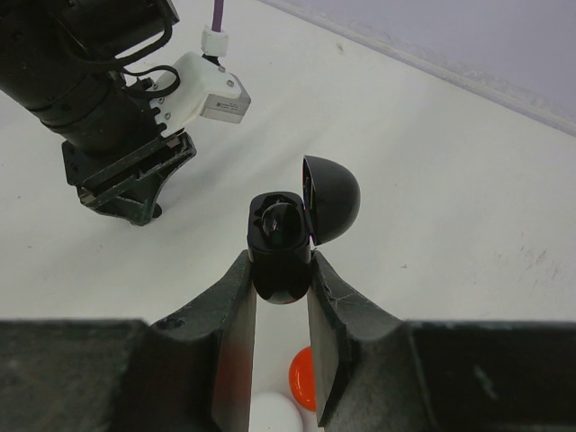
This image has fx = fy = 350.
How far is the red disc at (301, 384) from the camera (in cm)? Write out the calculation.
True span ≈ 3.8 cm
Edge pixels: (299, 353), (303, 405)
Apparent span = sqrt((303 - 299)^2 + (405 - 353)^2) = 52 px
Distance = focal length * true span / apparent span = 350 * 3.8 / 52 = 25.6 cm
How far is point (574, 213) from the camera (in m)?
0.40
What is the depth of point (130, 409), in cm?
3.5
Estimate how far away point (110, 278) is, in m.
0.32
